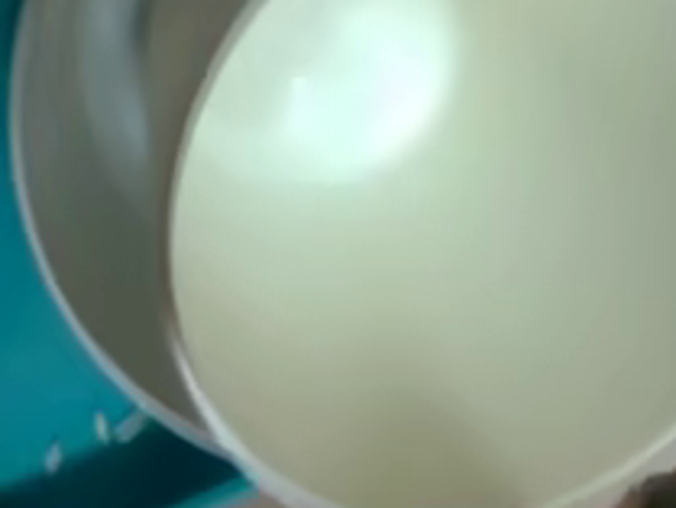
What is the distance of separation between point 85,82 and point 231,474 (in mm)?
89

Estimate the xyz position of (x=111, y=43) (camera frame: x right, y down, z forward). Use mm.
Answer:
(-35, -32, 159)

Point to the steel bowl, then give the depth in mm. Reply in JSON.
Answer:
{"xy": [114, 46], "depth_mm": 160}

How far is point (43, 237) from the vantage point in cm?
14.1

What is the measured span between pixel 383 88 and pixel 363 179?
18 mm

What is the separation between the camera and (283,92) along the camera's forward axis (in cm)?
18.9

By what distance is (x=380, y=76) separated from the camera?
19.3 cm

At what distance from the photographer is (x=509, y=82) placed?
0.623ft

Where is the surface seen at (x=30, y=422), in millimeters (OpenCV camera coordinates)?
(-59, 32, 204)

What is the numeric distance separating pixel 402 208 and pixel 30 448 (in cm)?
8.5

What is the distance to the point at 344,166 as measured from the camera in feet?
0.650

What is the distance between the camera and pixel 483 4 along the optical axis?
0.186 m

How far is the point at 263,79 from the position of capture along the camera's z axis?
18.6 centimetres

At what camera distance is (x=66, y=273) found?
0.145m

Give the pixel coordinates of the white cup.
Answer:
(506, 208)
